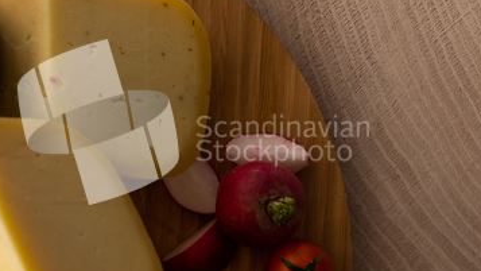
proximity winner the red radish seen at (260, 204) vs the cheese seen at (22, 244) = The cheese.
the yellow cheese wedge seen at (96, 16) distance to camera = 9 inches.
